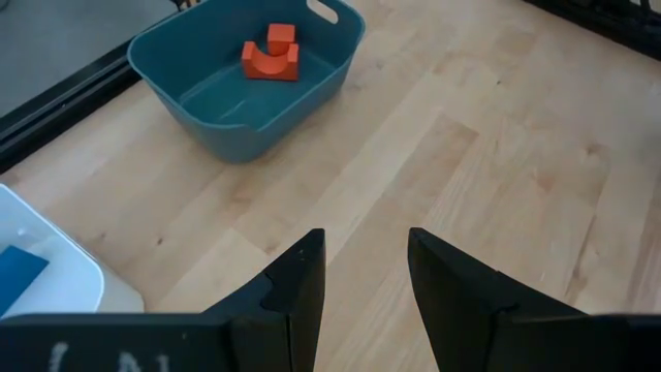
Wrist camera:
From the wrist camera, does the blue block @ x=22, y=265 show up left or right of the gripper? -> Left
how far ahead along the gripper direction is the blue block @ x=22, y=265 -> Approx. 13.1 centimeters
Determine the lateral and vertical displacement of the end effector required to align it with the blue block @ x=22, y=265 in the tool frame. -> Left: 26.0 centimeters / down: 9.2 centimeters
